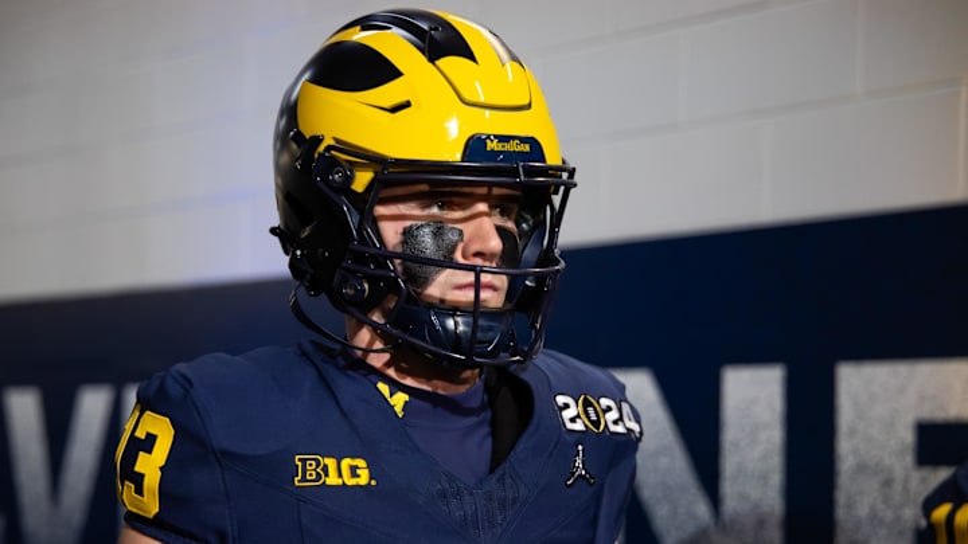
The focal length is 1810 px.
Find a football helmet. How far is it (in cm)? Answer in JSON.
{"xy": [430, 141], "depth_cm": 150.8}
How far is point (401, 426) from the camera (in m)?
1.498
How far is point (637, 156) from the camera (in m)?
2.115
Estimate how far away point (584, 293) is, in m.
2.167
